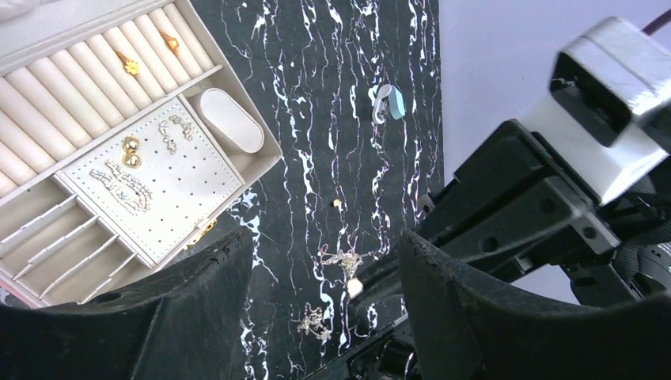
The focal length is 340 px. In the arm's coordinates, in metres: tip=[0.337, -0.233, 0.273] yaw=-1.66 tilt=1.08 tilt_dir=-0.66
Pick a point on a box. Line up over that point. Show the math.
Box: pixel (89, 239)
Where the gripper would land: (167, 208)
Error right in the picture ≈ -0.052 m
Error up in the picture ≈ -0.020 m
Picture right, in the arm's axes = (cos(yaw), sin(yaw)) = (cos(-1.66), sin(-1.66)) = (-0.089, -0.996)
Picture up, in the arm's axes = (-sin(yaw), cos(yaw)) = (0.996, -0.089)
Move = error right · picture right + error up · picture up = -0.052 · (-0.089, -0.996) + (-0.020) · (0.996, -0.089) = (-0.015, 0.054) m
Target = tip + move = (0.337, -0.233) + (-0.015, 0.054) = (0.322, -0.179) m
Length of the move = √((-0.015)² + 0.054²) = 0.056 m
Lined up before the move (within 0.02 m)? 0.056 ≥ 0.02, so no
